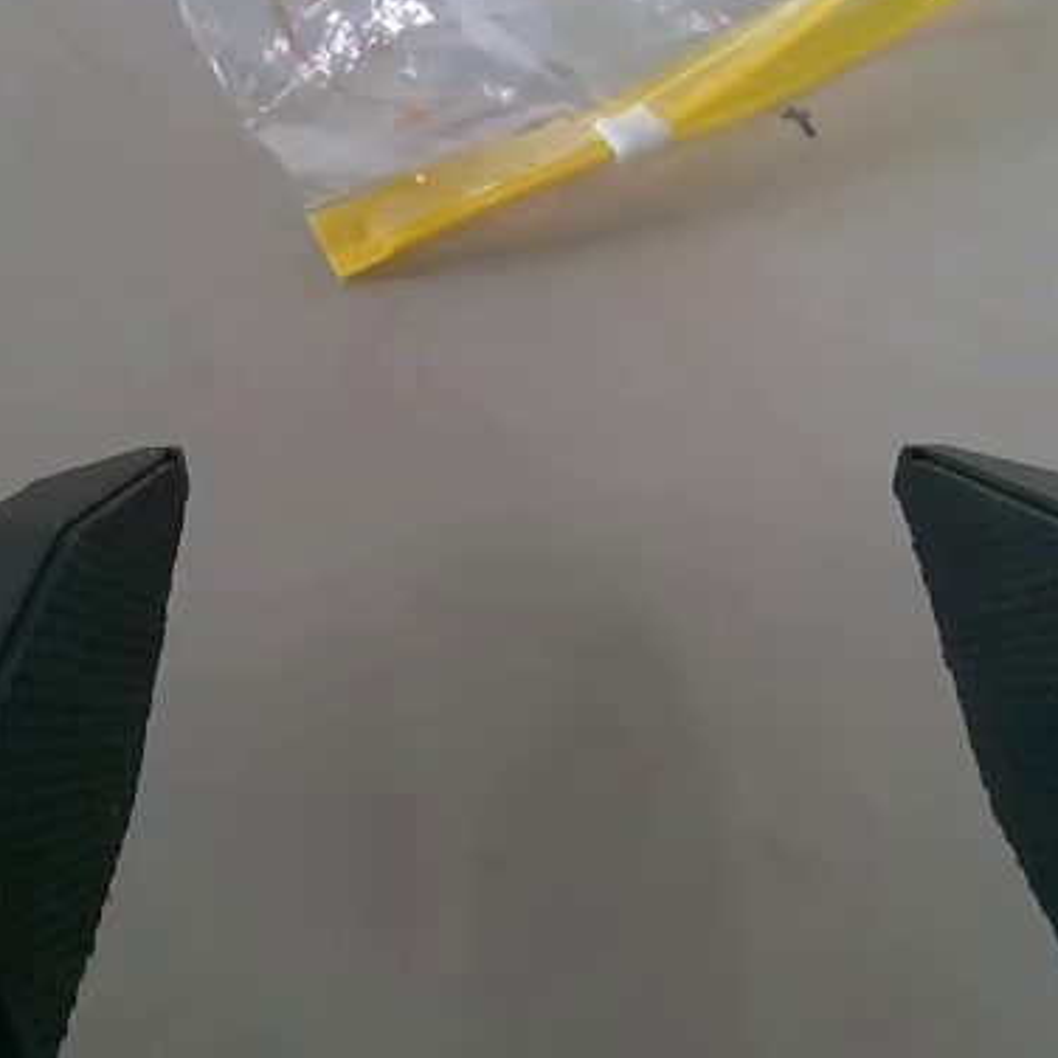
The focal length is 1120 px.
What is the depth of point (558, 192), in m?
0.186
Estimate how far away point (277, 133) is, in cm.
17.8
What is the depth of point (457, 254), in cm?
17.3
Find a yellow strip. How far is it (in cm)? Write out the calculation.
Location: (772, 57)
Opposite edges: (680, 62), (712, 131)
Size in pixels = sqrt((712 - 680)^2 + (131 - 62)^2) = 76 px
Actual size: about 1.3 cm
Distance from the camera = focal length * actual size / size in pixels = 1120 * 1.3 / 76 = 19.2 cm
